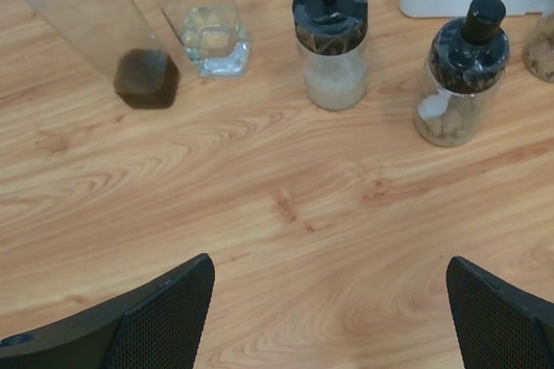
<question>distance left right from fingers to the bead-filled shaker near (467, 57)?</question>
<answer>0.099 meters to the right</answer>
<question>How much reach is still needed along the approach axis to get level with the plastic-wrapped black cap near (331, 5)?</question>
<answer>~0.248 meters</answer>
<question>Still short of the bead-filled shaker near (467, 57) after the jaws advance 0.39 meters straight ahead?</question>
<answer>No</answer>
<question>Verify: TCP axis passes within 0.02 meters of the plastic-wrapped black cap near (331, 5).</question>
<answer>Yes</answer>
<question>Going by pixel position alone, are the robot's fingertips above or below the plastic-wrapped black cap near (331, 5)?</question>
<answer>Below</answer>
